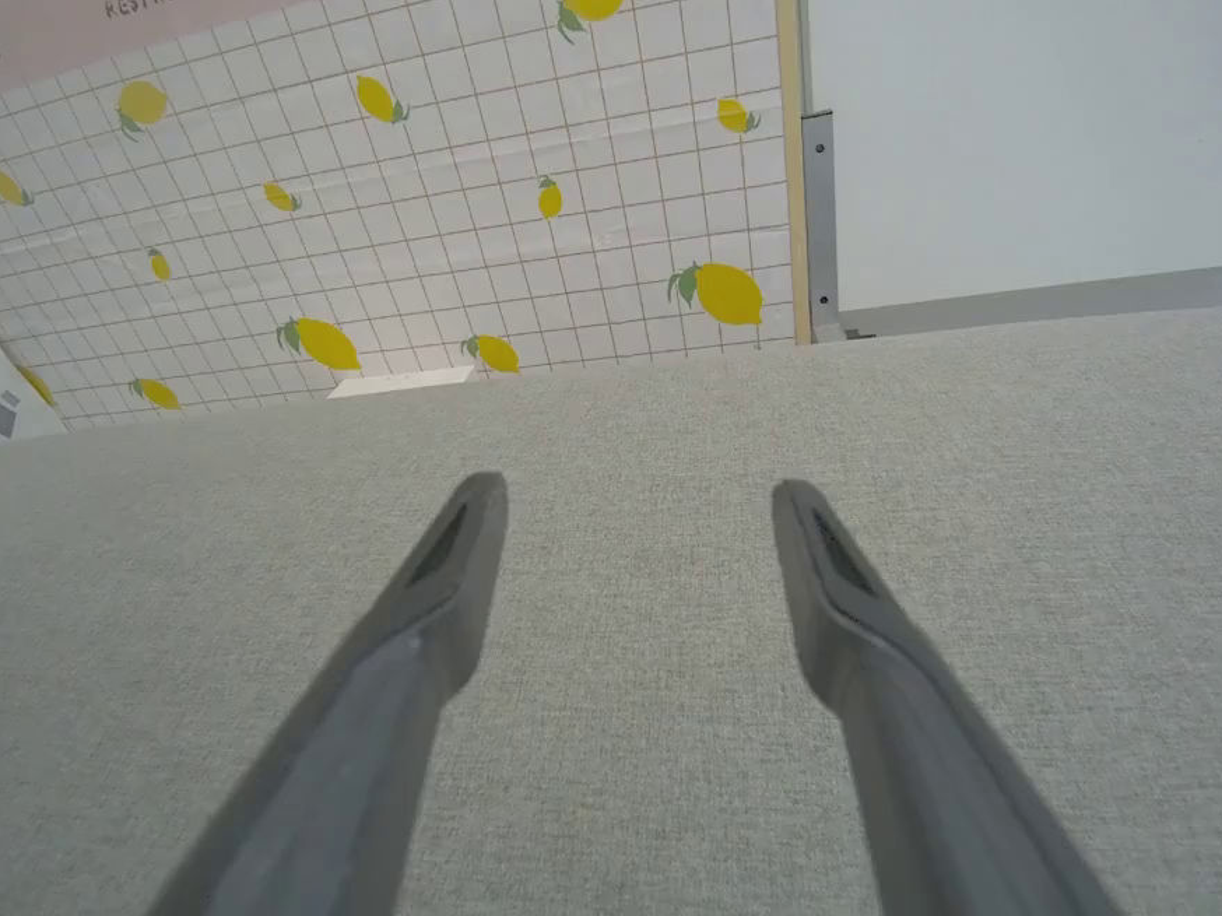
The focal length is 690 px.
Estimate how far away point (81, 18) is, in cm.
80.9
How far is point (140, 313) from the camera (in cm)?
104.0
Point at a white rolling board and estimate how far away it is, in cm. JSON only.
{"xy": [1133, 101], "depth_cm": 86.4}
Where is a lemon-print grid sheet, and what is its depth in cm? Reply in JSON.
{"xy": [442, 167], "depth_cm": 85.6}
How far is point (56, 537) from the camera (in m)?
0.36
